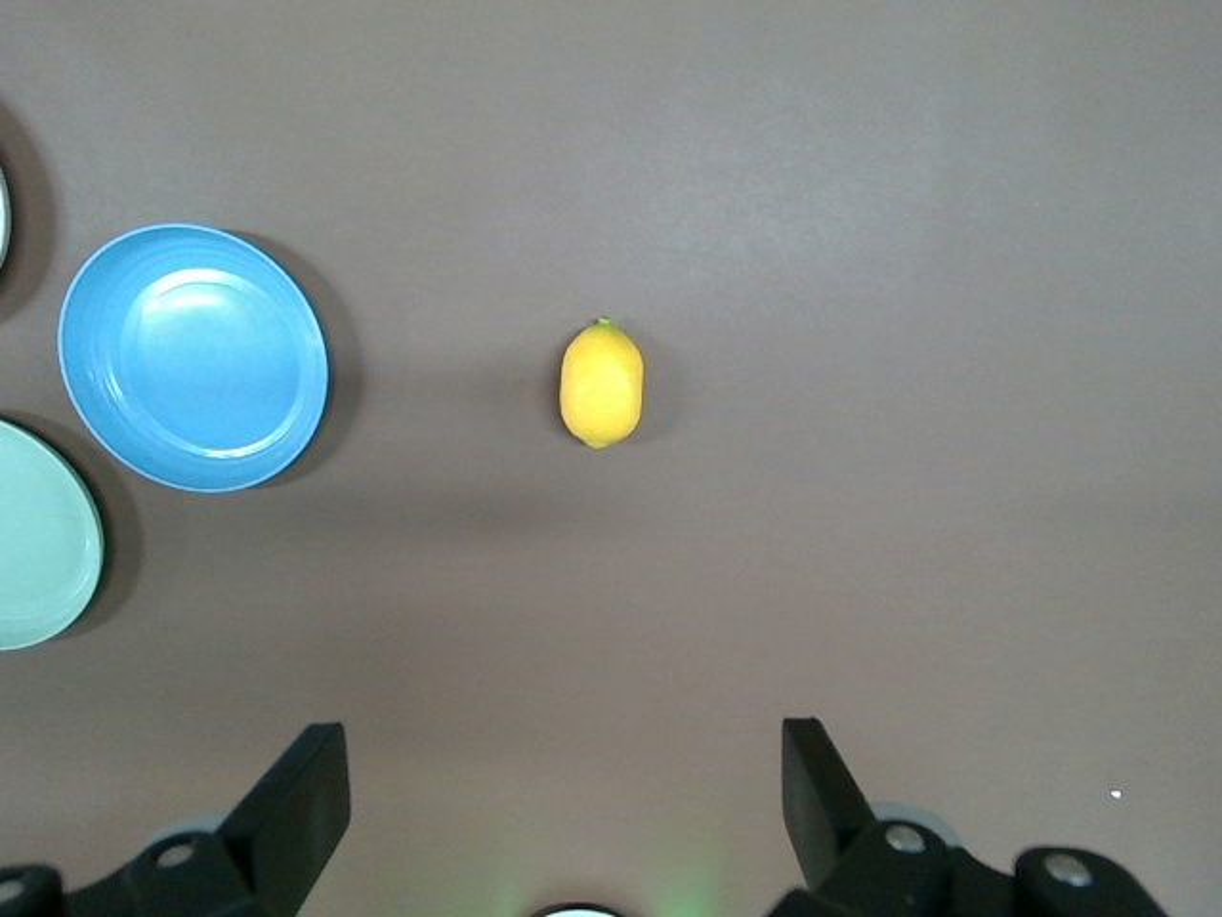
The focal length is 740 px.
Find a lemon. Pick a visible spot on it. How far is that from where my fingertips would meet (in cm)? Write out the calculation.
Where the fingertips would meet: at (567, 730), depth ≈ 16.4 cm
Lemon: at (604, 367), depth ≈ 50.9 cm
Forward = object depth - fingertip depth = 50.9 - 16.4 = 34.5 cm
Right of the fingertips ≈ 0.3 cm
Down from the fingertips ≈ -12.4 cm
Total distance = √(forward² + right² + down²) = √(34.5² + 0.3² + (-12.4)²) = 36.7 cm
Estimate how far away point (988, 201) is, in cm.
54.2
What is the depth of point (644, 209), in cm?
54.6
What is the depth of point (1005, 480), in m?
0.590
